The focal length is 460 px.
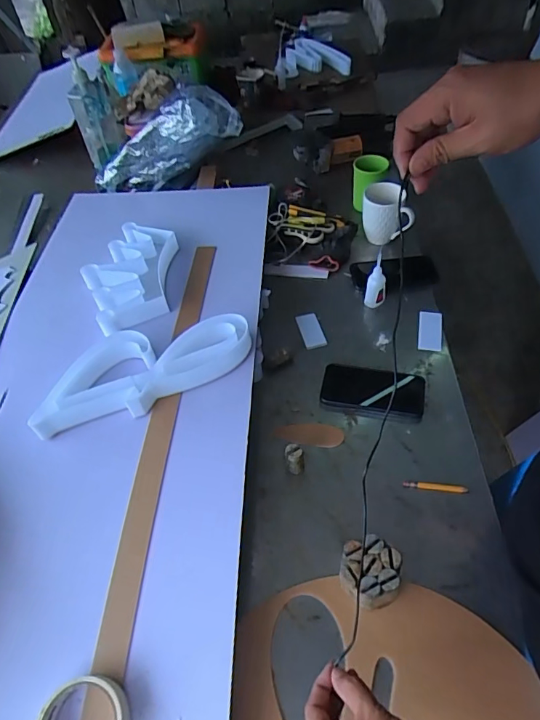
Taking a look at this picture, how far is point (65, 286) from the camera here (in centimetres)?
88.6

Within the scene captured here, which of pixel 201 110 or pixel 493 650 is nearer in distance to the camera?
pixel 493 650

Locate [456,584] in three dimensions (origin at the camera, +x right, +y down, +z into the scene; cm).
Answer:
(23.2, 28.0, 56.5)

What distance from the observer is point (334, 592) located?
570 millimetres

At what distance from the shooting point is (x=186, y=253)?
0.93 m

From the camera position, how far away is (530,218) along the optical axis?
65.83 inches

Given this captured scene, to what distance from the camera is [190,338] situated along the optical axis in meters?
0.72

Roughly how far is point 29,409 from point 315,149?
33.94 inches

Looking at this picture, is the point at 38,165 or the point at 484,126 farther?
the point at 38,165

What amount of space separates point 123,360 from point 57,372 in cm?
11.3

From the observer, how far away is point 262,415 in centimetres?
76.2

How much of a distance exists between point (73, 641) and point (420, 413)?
0.57 metres

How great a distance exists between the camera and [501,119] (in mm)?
363

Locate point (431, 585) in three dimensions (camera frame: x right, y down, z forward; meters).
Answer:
(0.201, 0.281, 0.565)

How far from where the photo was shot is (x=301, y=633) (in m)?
0.55

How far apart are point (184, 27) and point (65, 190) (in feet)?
1.82

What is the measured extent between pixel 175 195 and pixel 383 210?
466 mm

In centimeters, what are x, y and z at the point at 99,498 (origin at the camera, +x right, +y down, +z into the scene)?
(-24.7, 20.2, 67.3)

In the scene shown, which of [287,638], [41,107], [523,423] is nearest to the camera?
[287,638]

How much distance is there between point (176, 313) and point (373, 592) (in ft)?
1.82

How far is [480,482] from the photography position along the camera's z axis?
640mm

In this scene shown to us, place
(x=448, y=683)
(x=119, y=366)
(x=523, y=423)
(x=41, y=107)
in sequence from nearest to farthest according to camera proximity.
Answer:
(x=448, y=683)
(x=119, y=366)
(x=41, y=107)
(x=523, y=423)
